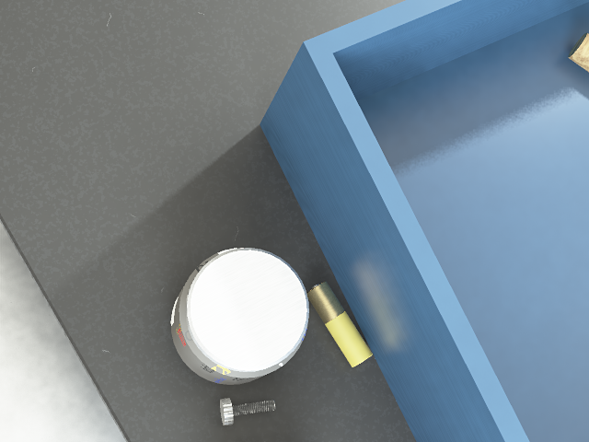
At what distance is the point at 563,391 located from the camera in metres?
0.815

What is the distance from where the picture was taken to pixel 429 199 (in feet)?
2.717

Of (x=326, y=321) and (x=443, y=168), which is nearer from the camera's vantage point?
(x=326, y=321)

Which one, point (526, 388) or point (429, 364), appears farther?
point (526, 388)

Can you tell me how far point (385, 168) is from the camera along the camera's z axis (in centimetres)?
64.7

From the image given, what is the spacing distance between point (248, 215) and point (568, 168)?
267mm

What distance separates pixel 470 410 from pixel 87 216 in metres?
0.314

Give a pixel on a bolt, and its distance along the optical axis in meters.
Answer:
(242, 409), 0.755 meters

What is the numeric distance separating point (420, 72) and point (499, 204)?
0.124m

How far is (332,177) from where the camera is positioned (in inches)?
27.99

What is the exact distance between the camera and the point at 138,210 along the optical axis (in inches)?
30.89

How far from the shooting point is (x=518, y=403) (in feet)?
2.645

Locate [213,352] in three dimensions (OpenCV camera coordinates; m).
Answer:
(-0.053, 0.085, 0.677)

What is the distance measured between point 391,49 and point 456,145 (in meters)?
0.148

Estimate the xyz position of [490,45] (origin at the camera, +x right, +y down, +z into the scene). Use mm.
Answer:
(162, -145, 868)

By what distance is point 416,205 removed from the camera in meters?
0.825

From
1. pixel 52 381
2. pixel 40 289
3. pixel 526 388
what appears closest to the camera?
pixel 40 289

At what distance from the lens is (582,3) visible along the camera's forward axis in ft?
2.912
